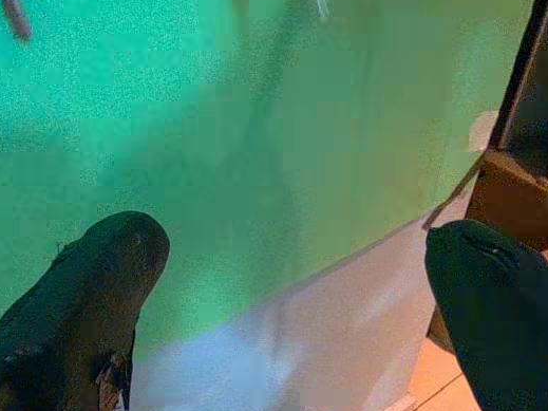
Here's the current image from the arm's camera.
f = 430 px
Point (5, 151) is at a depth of 19.9 centimetres.
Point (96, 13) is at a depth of 19.2 centimetres.
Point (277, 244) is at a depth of 36.1 centimetres.
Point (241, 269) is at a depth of 35.1 centimetres.
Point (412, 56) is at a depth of 34.0 centimetres.
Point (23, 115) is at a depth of 19.5 centimetres.
